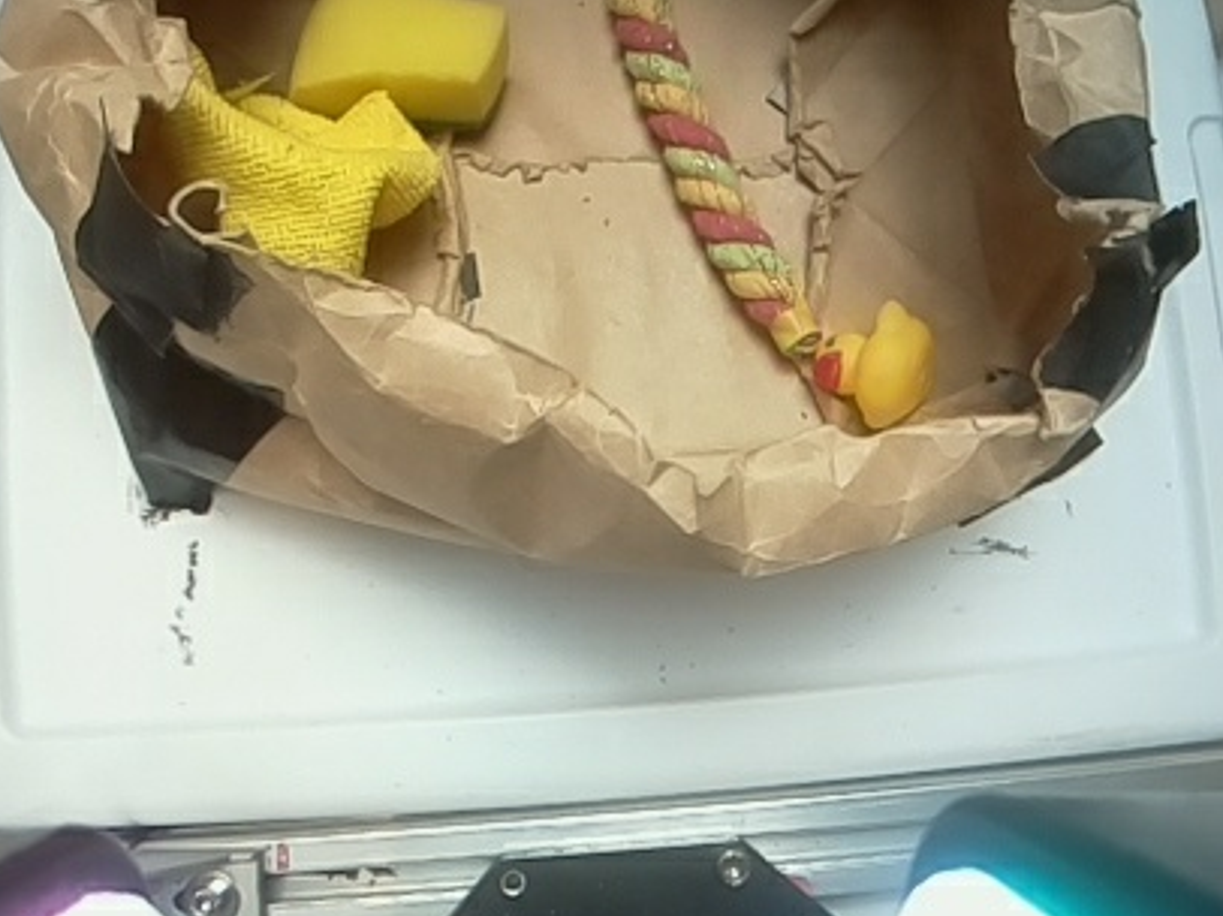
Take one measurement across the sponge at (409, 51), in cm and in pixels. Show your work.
Real size ≈ 5.9 cm
Opposite edges: (304, 25), (506, 75)
Apparent size = √((506 - 304)² + (75 - 25)²) = 208 px
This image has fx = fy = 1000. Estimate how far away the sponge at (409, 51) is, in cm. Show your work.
Depth = focal length × real size / apparent size = 1000 × 5.9 / 208 = 28.4 cm
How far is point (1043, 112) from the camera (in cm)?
19.4
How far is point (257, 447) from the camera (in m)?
0.236
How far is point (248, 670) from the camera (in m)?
0.293
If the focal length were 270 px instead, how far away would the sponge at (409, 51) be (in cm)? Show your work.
Depth = focal length × real size / apparent size = 270 × 5.9 / 208 = 7.7 cm
